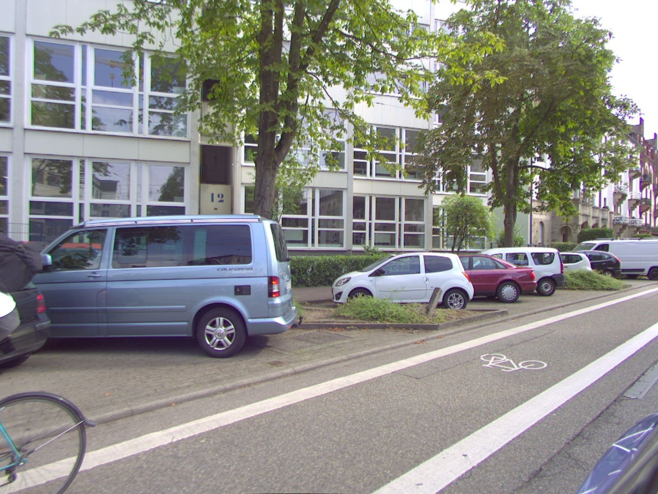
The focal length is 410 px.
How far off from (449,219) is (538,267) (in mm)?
12348

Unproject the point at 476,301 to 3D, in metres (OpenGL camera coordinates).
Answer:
(4.29, -1.53, -12.30)

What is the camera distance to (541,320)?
9.33 meters

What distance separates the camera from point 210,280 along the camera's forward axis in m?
5.60

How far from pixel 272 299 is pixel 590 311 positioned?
9084 millimetres

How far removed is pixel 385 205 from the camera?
90.1 ft

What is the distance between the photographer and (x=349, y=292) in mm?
10420

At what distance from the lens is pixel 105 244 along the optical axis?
5704 millimetres

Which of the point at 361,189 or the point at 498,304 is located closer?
the point at 498,304

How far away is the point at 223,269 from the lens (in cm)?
562

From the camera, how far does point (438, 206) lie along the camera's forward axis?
26963 millimetres

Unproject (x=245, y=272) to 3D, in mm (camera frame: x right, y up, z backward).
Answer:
(-1175, -342, -5639)

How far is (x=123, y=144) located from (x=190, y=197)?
108 inches

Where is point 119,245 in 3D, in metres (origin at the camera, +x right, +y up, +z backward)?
(-3.04, 0.01, -5.69)

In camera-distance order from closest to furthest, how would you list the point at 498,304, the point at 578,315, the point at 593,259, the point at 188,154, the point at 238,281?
the point at 238,281 < the point at 578,315 < the point at 498,304 < the point at 188,154 < the point at 593,259

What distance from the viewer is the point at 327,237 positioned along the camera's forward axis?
23172 millimetres

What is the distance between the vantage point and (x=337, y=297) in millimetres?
10629

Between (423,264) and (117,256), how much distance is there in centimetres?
726

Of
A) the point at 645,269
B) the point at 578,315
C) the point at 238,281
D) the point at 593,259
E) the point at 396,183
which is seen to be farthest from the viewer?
the point at 645,269

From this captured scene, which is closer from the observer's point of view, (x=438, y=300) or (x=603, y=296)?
(x=438, y=300)

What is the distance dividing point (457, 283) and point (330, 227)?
10.1 metres

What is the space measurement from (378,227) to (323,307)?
18179 millimetres

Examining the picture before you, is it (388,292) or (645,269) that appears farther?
(645,269)
